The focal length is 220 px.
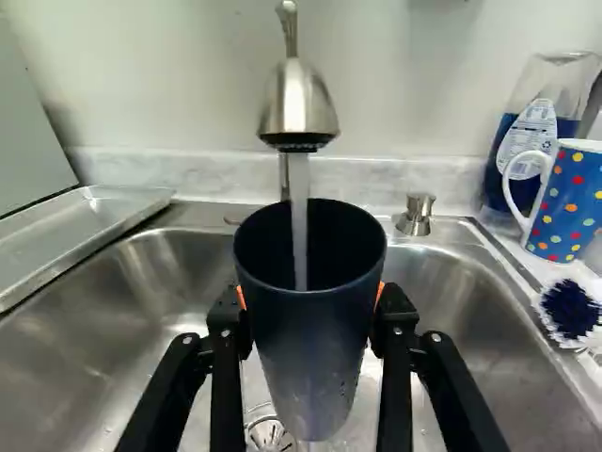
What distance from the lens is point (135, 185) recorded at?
1.603ft

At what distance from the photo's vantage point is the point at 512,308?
23.8 centimetres

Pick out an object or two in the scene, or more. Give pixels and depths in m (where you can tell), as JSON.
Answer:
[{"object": "faucet", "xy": [297, 103], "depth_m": 0.124}, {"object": "shallow metal tray", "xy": [80, 231], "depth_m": 0.367}, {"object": "soap bottle", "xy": [554, 86], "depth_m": 0.291}, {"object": "brush", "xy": [572, 312]}, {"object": "dark blue cup", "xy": [315, 354]}]

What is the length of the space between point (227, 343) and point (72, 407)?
1.184 ft

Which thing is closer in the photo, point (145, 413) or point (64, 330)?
point (145, 413)

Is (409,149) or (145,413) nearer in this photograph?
(145,413)

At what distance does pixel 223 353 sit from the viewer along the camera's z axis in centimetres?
11.2

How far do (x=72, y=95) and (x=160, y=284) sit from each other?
0.43m

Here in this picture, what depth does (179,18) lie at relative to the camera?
349 mm

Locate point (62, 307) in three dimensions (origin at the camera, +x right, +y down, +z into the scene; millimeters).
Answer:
(-309, 90, 273)

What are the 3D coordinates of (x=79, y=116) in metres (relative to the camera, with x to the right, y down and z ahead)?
(-0.480, -0.249, 0.453)

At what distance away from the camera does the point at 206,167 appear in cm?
45.2

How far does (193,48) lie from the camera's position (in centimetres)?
36.9

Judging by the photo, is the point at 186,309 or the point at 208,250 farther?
the point at 186,309

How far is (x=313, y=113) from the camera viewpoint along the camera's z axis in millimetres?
122

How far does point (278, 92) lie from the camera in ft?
0.43

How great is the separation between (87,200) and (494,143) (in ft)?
2.54

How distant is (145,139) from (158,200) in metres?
0.16
